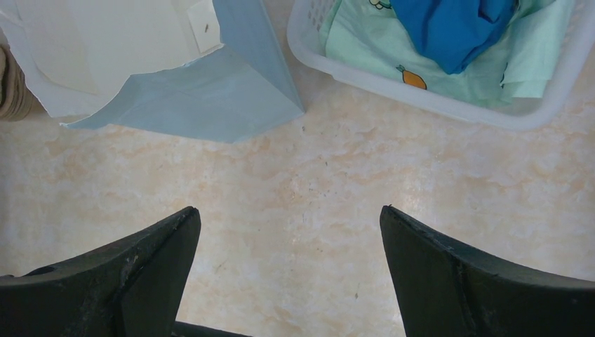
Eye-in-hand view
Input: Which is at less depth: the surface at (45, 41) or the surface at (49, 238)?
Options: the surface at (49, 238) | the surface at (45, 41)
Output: the surface at (45, 41)
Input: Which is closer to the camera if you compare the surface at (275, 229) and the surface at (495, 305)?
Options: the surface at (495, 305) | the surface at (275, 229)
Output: the surface at (495, 305)
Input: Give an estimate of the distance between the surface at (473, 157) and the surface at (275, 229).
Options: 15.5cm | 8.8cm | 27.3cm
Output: 27.3cm
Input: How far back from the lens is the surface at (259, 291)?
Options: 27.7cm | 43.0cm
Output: 43.0cm
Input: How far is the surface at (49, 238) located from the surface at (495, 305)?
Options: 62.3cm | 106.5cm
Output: 62.3cm
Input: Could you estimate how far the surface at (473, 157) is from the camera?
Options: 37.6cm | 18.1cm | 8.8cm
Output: 37.6cm
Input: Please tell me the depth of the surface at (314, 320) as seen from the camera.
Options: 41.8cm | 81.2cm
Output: 41.8cm
